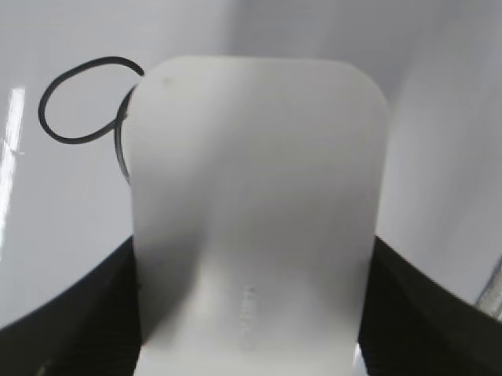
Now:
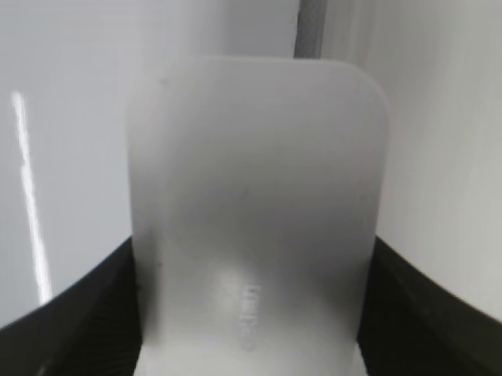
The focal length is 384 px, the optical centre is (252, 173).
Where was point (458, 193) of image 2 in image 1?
out of view
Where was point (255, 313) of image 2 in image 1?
moved
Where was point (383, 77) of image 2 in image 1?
out of view
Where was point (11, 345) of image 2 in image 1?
on the gripper
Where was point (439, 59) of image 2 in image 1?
out of view
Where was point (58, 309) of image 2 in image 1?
on the gripper
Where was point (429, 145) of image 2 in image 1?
out of view
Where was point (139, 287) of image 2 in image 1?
on the gripper
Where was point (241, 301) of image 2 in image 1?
moved
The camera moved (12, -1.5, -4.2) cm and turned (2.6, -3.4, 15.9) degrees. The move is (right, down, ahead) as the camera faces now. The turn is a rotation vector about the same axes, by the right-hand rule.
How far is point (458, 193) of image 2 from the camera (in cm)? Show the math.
In image 1: out of view, so can't triangulate
Depth by eye ≈ 23.0 cm
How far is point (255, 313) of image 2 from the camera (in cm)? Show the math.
In image 1: it moved, so can't triangulate
Depth by eye ≈ 10.9 cm
